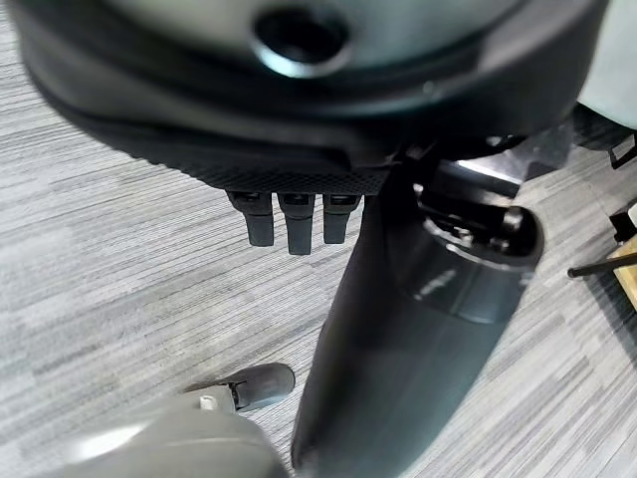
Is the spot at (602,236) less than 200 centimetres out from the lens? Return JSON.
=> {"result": true}
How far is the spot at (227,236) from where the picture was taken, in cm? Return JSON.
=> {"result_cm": 57.0}
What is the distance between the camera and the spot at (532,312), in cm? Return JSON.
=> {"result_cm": 75.8}
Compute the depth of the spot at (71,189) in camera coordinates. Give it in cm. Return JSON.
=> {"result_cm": 51.3}
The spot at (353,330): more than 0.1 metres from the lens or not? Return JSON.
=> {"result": false}
